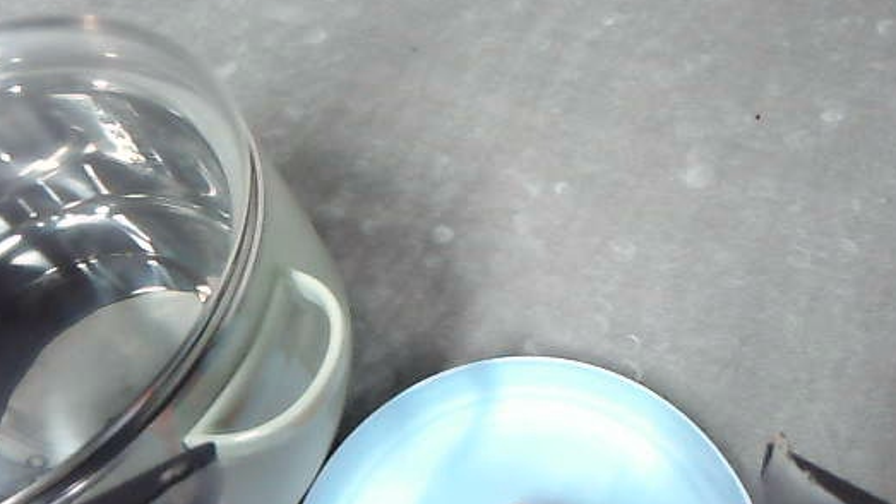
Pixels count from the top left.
Input: Is the lid outside the sphere of radius 73 cm centered on the gripper fingertips?
Output: No
Input: To get the blue plate @ <487, 438> over to the lid, would it have to go right or left in the image?
Output: Left
Input: With a forward move of 40 cm, do the fingertips end up beyond where they'd be level with the blue plate @ <487, 438>?
Output: Yes
Input: Considering only the image's vertical axis, to reach the blue plate @ <487, 438>, which way does the lid need to move?
Output: Down
